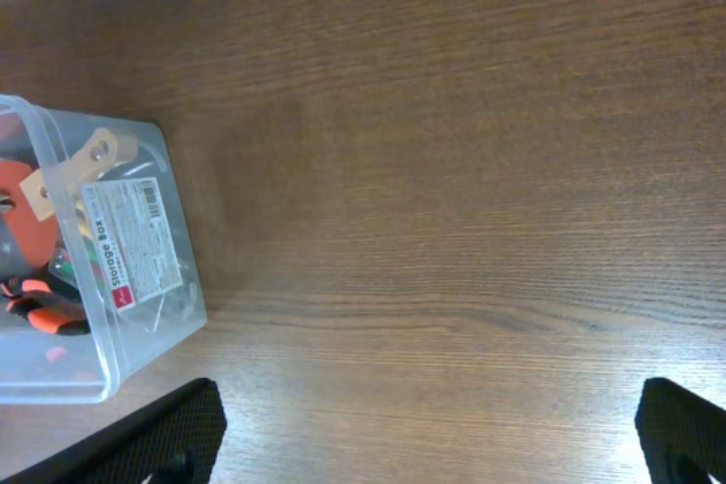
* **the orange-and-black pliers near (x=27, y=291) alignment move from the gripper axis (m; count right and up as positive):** -0.341, -0.122
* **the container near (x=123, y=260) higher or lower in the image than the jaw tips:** higher
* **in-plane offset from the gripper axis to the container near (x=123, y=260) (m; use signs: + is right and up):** -0.191, -0.053
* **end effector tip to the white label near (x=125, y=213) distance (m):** 0.272
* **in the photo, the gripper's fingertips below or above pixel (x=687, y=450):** above
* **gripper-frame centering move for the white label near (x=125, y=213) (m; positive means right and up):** -0.194, -0.029
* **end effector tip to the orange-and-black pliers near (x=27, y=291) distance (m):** 0.437
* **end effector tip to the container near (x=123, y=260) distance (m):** 0.261
